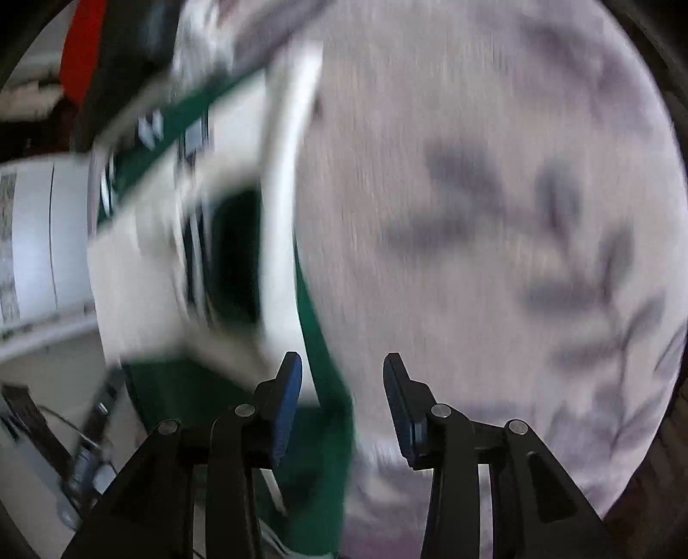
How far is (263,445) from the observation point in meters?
0.06

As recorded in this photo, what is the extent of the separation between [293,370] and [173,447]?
0.200 ft

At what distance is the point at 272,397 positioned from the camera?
85 millimetres

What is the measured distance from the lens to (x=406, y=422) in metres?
0.07

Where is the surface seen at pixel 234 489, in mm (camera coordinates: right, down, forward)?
(-25, 47, 44)

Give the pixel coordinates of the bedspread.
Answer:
(495, 215)

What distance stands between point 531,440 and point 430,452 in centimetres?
3.2

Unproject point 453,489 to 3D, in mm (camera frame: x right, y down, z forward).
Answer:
(25, 47, 44)

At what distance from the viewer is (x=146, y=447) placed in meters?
0.05

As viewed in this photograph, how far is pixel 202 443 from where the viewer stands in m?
0.06

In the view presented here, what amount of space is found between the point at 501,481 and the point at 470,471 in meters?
0.02

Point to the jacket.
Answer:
(224,241)

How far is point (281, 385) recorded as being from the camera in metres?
0.09

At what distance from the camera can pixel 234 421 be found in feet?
0.23

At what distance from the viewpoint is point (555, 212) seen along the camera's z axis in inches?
4.06
